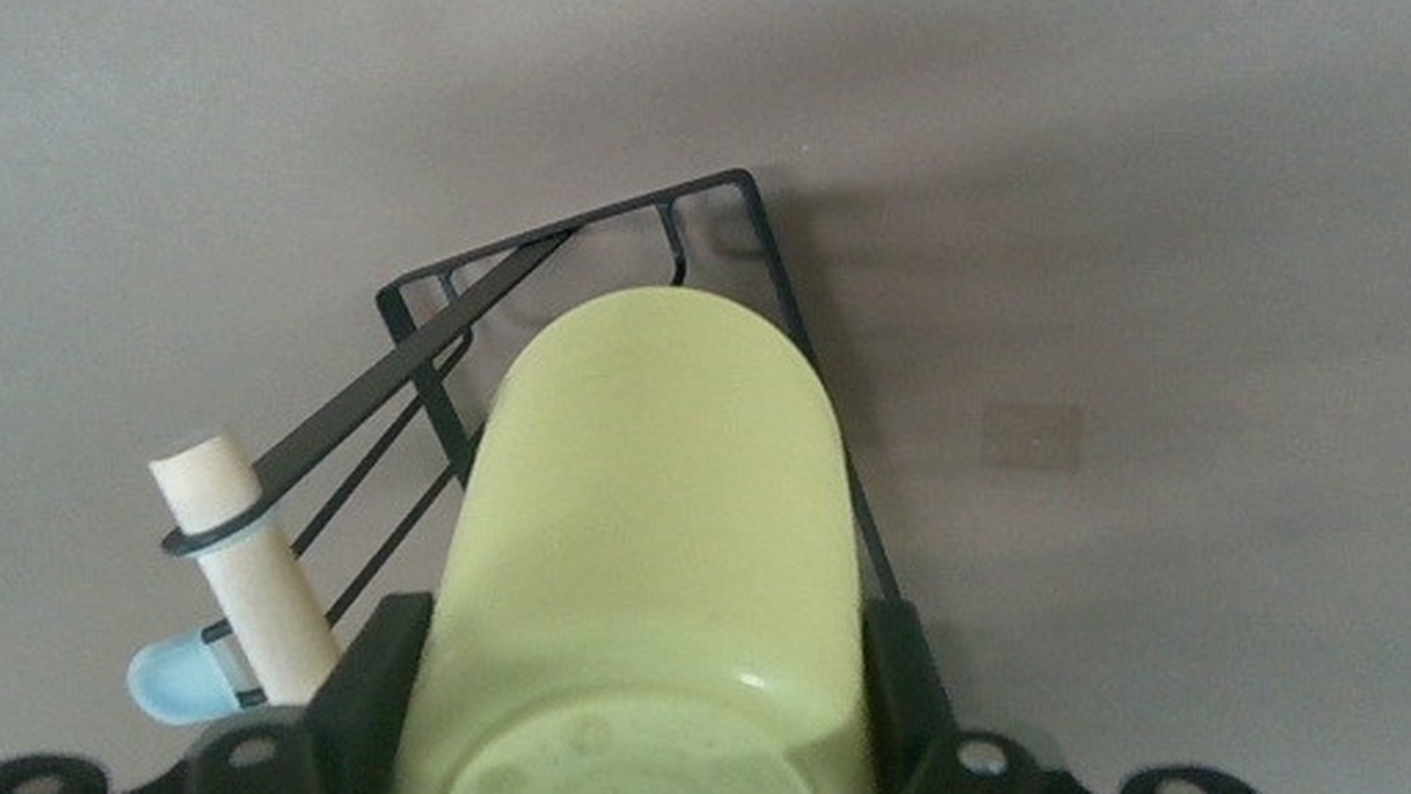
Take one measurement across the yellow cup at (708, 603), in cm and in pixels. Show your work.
Actual size ≈ 5.6 cm
Edges: (439, 603), (858, 603)
Size in the image = 858 - 439 = 419 px
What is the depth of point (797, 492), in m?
0.158
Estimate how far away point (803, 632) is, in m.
0.130
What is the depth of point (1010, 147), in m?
0.303
